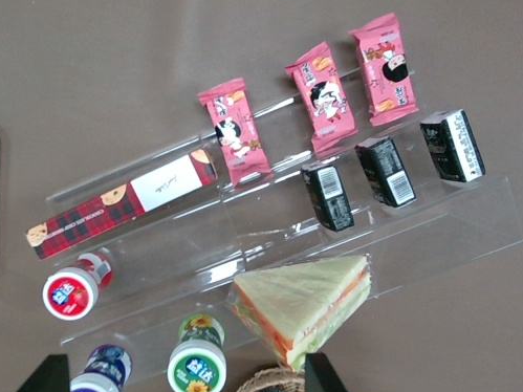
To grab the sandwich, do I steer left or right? right
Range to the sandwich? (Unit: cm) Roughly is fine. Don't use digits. thirty-seven centimetres
